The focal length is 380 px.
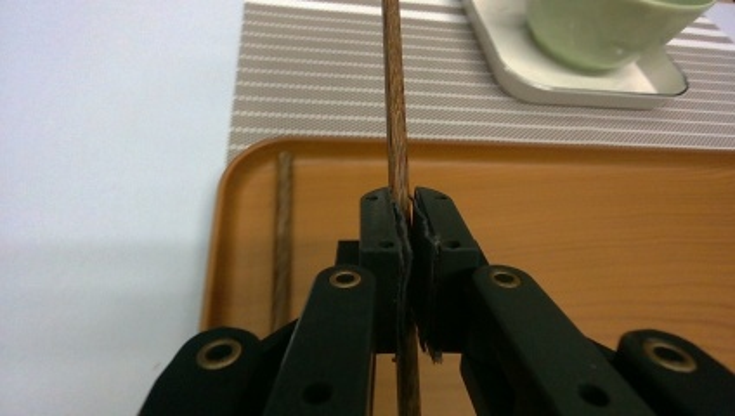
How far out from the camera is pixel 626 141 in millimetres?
253

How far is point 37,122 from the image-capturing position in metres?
0.187

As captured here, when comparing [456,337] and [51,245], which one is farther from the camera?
[51,245]

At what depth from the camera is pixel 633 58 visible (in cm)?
26.4

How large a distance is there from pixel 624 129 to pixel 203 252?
0.279 m

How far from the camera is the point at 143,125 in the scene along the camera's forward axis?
0.197 meters

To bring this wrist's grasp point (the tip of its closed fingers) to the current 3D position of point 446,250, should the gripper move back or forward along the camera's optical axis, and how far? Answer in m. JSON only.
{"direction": "back", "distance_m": 0.036}

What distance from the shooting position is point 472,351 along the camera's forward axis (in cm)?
7.6

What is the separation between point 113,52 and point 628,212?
1.034 ft

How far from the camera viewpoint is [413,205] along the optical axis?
103mm

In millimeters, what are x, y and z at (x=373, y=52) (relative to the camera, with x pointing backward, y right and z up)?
(-262, 4, 109)

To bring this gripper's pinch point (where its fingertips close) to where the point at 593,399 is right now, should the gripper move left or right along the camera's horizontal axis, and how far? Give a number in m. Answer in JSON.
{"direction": "right", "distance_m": 0.020}

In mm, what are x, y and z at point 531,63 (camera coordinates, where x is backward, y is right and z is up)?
(-282, 123, 109)

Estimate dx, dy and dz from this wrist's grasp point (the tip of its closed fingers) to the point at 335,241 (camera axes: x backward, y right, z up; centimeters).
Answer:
(-6.0, -2.4, -0.8)

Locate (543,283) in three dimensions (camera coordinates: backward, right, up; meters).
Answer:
(-0.179, 0.084, -0.036)

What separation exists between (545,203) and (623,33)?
131 mm

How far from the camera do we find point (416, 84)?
251mm

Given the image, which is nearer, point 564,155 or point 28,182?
point 28,182

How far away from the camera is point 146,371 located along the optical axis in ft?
0.448

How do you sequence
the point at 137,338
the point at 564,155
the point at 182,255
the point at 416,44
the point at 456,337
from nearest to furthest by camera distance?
the point at 456,337 → the point at 137,338 → the point at 182,255 → the point at 564,155 → the point at 416,44

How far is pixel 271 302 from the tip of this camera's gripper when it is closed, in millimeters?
70

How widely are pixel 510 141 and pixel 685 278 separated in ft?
0.383

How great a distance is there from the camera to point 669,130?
0.879ft

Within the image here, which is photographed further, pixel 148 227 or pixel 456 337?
pixel 148 227

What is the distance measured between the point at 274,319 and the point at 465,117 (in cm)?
17.0

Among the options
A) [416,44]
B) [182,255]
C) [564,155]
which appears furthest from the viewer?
[416,44]
